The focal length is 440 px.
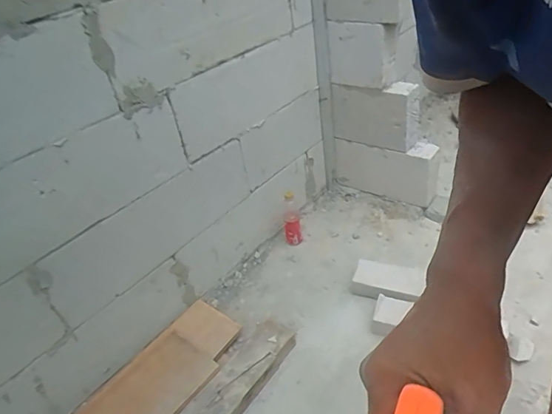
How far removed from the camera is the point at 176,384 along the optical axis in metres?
1.111

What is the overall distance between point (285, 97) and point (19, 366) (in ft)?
3.280

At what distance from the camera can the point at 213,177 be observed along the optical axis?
1.272m

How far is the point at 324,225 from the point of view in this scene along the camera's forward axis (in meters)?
1.583

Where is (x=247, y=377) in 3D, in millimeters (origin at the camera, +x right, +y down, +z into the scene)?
(-70, 423, 1100)

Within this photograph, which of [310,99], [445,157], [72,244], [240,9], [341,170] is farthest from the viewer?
[445,157]

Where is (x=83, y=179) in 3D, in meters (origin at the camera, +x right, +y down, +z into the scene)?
(-0.421, -0.061, 0.999)

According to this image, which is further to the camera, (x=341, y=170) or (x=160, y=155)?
(x=341, y=170)

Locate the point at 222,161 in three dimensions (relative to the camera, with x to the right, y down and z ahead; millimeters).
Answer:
(-153, -131, 1278)

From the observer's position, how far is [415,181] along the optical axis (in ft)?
4.987

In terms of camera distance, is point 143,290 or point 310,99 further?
point 310,99

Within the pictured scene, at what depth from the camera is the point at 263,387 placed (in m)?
1.110

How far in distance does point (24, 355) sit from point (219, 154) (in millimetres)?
670

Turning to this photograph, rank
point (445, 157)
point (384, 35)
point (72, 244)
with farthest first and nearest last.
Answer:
point (445, 157) → point (384, 35) → point (72, 244)

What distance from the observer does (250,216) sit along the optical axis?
145.4 cm

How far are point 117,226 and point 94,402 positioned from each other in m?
0.445

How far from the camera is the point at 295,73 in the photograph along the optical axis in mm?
1393

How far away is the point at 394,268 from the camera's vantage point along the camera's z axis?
4.500 feet

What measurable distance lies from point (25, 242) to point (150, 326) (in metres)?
0.436

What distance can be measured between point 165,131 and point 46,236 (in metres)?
0.352

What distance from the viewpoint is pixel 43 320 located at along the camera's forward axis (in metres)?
1.047

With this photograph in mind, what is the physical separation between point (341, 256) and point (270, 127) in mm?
484

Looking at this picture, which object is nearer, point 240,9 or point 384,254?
point 240,9
